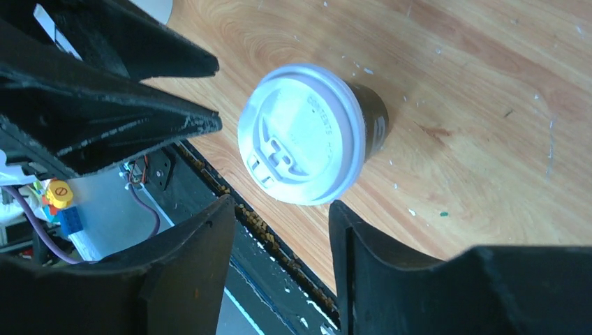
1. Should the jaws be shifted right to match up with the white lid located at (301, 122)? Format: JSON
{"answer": true}
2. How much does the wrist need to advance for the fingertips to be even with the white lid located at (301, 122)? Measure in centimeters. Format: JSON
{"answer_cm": 4.9}
